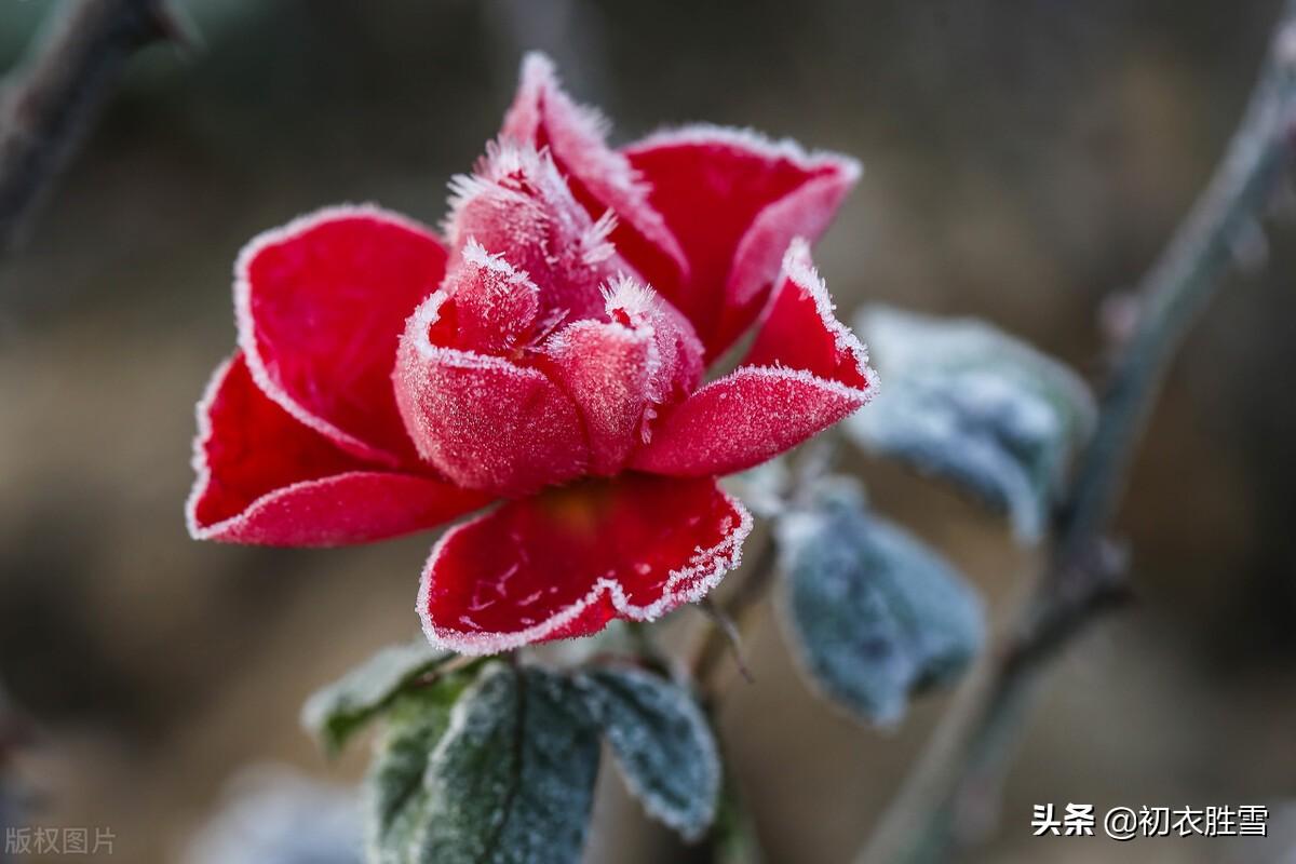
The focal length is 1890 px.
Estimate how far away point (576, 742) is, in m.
0.193
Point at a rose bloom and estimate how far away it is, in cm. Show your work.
Position in the image: (536, 372)
Endpoints: (193, 491), (815, 273)
Size in the image = √((815 - 193)² + (491 - 273)²) = 659 px
True size ≈ 6.2 cm
Distance from the camera = focal length · true size / size in the image = 1890 · 6.2 / 659 = 17.8 cm
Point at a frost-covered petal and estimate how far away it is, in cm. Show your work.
Position in the image: (579, 559)
Endpoints: (419, 604), (747, 515)
Size in the image = √((747 - 419)² + (604 - 515)²) = 340 px
True size ≈ 3.2 cm
Distance from the camera = focal length · true size / size in the image = 1890 · 3.2 / 340 = 17.8 cm
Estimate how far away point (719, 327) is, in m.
0.190
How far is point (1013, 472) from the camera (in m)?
0.242
